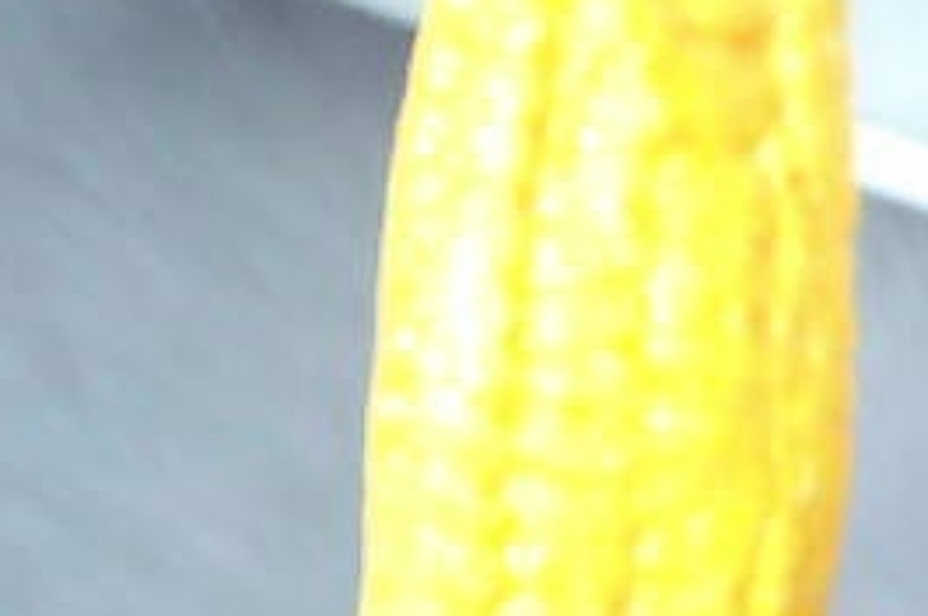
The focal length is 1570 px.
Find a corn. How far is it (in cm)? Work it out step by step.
Position in the image: (611, 313)
Endpoints: (365, 524), (836, 559)
Size in pixels = √((836 − 365)² + (559 − 524)²) = 472 px
Actual size ≈ 3.2 cm
Depth = focal length × actual size / size in pixels = 1570 × 3.2 / 472 = 10.6 cm
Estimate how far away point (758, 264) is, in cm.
10.0
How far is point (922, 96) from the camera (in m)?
0.32
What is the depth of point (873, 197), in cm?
37.9
